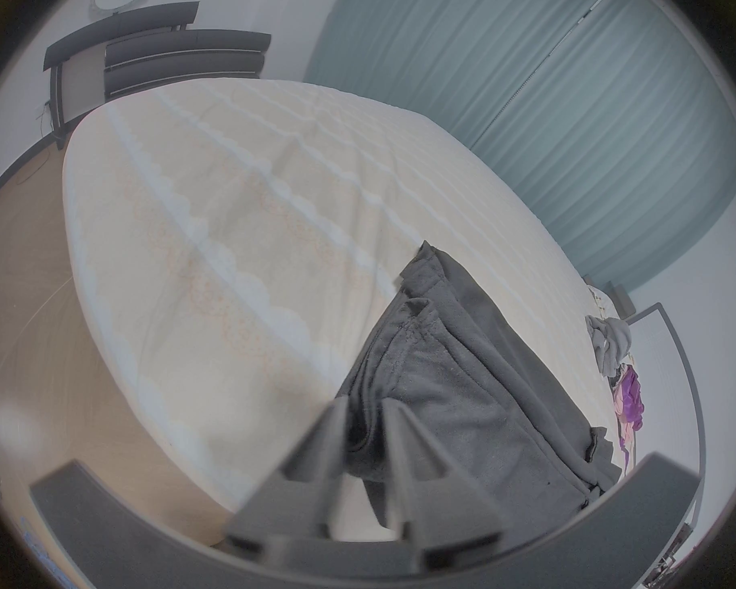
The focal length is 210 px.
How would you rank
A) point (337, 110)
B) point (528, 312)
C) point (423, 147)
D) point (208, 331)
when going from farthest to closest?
point (423, 147) → point (337, 110) → point (528, 312) → point (208, 331)

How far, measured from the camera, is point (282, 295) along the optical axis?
0.375ft

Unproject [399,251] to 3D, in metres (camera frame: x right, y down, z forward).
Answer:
(0.028, -0.038, 0.182)

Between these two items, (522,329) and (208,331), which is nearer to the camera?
(208,331)

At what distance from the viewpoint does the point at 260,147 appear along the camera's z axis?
0.169m

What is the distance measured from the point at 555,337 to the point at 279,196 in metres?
0.423

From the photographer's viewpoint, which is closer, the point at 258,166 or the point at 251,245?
the point at 251,245

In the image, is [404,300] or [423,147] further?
[423,147]

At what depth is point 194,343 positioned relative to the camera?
8.2 centimetres

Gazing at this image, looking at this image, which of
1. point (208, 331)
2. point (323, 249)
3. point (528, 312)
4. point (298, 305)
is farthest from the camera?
point (528, 312)

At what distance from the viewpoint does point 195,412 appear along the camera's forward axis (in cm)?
7.0

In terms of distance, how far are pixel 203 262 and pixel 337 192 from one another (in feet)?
0.427

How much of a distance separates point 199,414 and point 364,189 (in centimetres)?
22.6

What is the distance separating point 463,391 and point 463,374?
0.041 feet

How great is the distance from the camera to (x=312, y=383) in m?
0.100

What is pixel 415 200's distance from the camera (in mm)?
248

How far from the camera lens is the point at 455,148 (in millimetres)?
724

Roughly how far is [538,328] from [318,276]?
304mm

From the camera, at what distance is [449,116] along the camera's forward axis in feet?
3.754

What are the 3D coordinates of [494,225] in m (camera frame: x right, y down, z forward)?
(0.246, -0.135, 0.362)

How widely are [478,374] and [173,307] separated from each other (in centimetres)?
20.8

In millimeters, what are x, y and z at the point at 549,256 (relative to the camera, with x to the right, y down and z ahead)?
(607, -129, 563)

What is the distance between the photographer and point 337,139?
0.247 m
